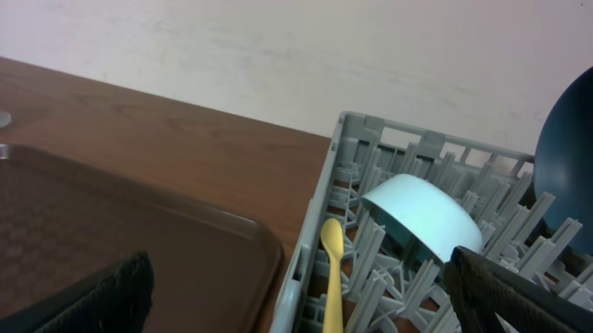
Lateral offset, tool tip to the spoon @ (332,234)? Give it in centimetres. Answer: Right: 4 cm.
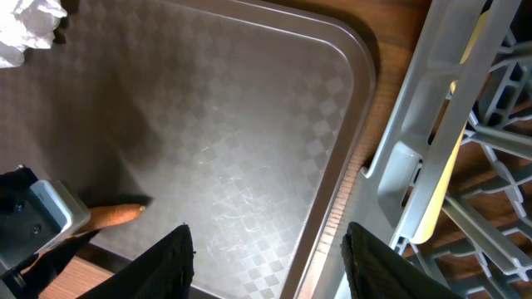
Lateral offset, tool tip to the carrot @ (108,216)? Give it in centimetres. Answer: Left: 15 cm.
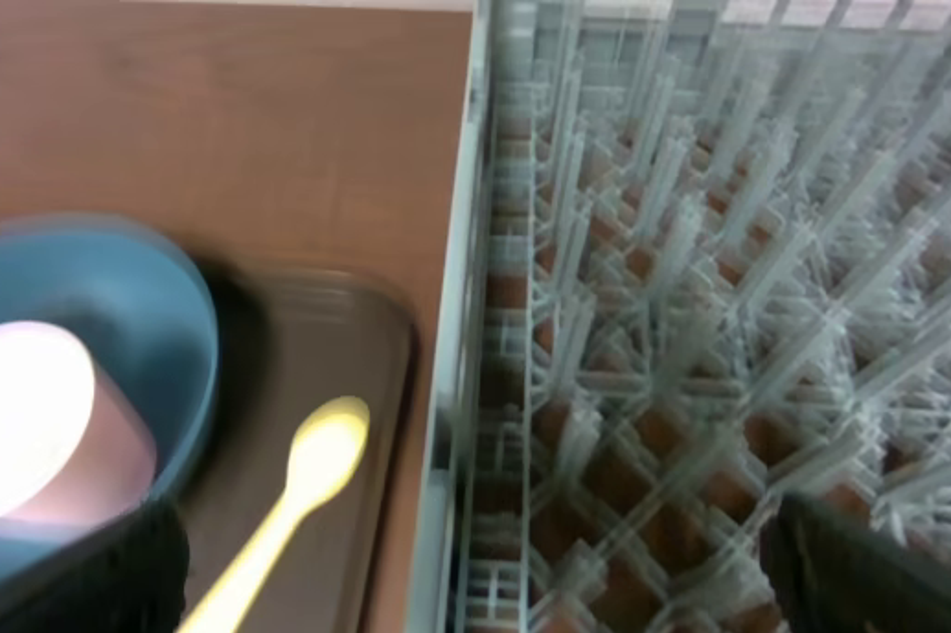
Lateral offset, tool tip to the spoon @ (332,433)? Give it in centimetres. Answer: Left: 7 cm.
